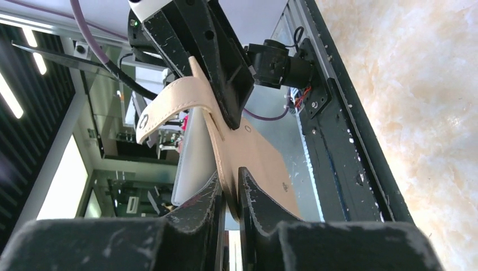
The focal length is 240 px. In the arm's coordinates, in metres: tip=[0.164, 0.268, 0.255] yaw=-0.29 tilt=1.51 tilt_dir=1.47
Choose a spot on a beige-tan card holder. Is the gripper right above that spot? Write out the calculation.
Beige-tan card holder: pixel (243, 149)
Going straight down, the gripper lands at: (232, 170)
Error right in the picture ≈ -0.018 m (measured parallel to the ground, though from here the point appears right of the landing spot)
Error up in the picture ≈ 0.024 m
Picture right, in the arm's axes = (cos(yaw), sin(yaw)) = (cos(-0.29), sin(-0.29)) = (0.958, -0.286)
Picture up, in the arm's axes = (-sin(yaw), cos(yaw)) = (0.286, 0.958)
Move = error right × picture right + error up × picture up = -0.018 × (0.958, -0.286) + 0.024 × (0.286, 0.958) = (-0.010, 0.028) m
Goal = tip + move = (0.164, 0.268) + (-0.010, 0.028) = (0.154, 0.296) m
Distance to move = √((-0.010)² + 0.028²) = 0.030 m
Lined up (within 0.02 m)? 0.030 ≥ 0.02, so no
